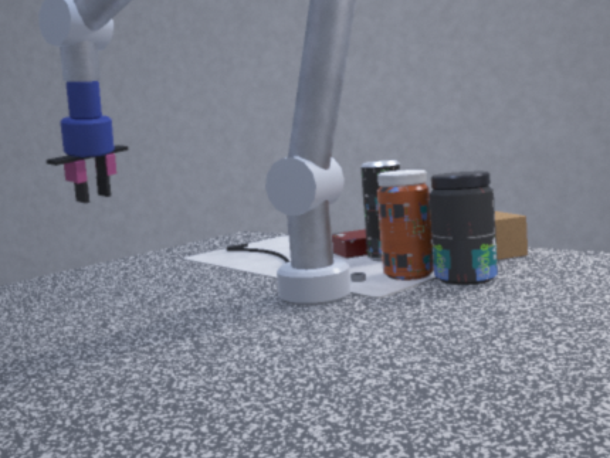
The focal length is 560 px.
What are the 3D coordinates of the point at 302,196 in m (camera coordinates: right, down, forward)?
(-0.002, -0.033, 0.564)

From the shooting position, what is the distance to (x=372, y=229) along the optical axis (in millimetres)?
756

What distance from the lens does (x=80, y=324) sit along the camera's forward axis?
0.59 metres

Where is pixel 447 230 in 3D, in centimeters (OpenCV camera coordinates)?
(15.3, 0.1, 60.2)

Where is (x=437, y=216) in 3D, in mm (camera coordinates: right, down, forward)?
(144, -14, 610)

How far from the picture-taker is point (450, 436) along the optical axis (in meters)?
0.32

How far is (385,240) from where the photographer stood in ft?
2.14

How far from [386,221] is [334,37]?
219 millimetres

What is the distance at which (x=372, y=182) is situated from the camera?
0.74 m

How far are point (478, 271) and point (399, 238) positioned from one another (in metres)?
0.09

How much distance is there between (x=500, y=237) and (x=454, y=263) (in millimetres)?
139

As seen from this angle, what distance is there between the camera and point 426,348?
446 millimetres

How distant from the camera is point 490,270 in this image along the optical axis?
0.60m

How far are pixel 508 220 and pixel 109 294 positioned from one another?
51.7cm

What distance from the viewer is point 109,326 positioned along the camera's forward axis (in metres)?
0.57

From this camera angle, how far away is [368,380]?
394 millimetres

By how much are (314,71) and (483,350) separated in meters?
0.30
